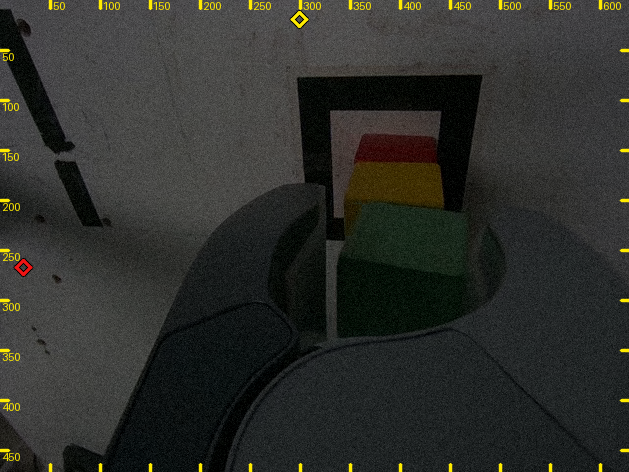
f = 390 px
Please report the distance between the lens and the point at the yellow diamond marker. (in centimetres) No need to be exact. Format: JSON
{"answer_cm": 19}
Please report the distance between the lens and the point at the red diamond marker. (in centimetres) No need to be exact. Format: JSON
{"answer_cm": 35}
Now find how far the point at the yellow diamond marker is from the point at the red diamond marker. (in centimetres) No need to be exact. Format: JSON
{"answer_cm": 33}
